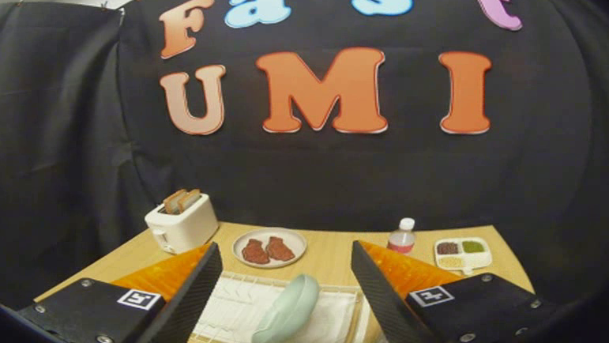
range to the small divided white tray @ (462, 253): 57.4 cm
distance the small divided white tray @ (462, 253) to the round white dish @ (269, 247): 53.6 cm
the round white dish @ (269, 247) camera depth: 68.9 cm
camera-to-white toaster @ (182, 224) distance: 59.7 cm
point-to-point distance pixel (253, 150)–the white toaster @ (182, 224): 33.0 cm
